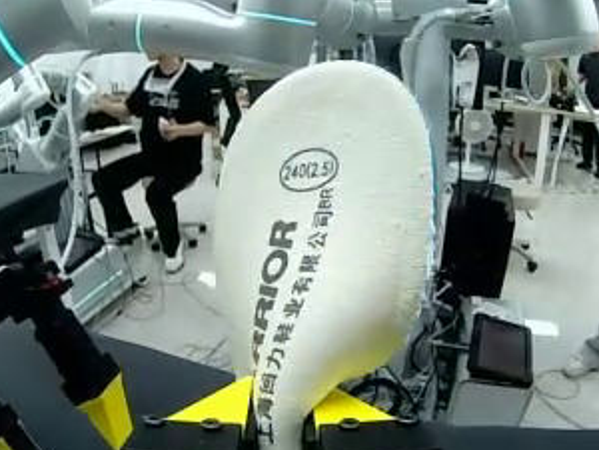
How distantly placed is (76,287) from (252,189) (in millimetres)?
1798

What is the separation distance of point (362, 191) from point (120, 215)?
2.60 meters

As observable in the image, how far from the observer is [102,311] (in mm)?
1811

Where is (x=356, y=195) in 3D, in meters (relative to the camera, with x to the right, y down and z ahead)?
(0.013, -0.007, 0.100)

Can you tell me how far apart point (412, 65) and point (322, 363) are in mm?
923

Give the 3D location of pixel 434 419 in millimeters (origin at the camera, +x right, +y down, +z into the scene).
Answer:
(404, 572, 1115)

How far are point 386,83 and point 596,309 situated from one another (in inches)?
89.87

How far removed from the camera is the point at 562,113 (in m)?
3.28

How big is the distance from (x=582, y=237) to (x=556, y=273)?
2.306ft

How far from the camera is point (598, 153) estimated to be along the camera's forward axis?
372.5 cm

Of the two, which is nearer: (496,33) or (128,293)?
(496,33)

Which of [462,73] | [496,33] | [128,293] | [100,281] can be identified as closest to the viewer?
[496,33]

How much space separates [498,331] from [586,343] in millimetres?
721

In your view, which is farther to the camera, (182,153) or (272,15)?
(182,153)

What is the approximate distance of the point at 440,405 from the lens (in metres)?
1.15

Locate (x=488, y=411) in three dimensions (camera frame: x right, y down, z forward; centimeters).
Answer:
(53.3, 51.7, 101.9)

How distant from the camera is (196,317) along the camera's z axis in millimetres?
1893

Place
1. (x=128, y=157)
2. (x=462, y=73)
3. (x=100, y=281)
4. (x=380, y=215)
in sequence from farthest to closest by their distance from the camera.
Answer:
(x=128, y=157)
(x=100, y=281)
(x=462, y=73)
(x=380, y=215)

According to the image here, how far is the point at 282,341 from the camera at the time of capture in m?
0.10

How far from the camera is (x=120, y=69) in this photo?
4.37 m

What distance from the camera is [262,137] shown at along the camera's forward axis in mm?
115

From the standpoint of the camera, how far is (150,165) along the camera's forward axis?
217.6 cm

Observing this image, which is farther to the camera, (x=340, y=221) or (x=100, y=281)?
(x=100, y=281)
